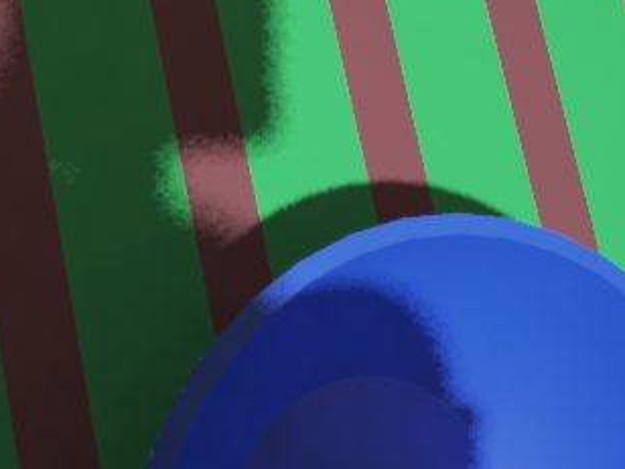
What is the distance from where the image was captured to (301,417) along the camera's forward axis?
0.15 meters

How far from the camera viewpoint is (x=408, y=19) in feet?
0.58

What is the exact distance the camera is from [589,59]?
19.2 centimetres

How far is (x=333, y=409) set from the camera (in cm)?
15.5

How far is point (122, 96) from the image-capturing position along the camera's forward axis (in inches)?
5.98

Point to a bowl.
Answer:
(449, 465)

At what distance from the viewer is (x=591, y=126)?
0.624 ft

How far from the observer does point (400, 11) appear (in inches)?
6.93
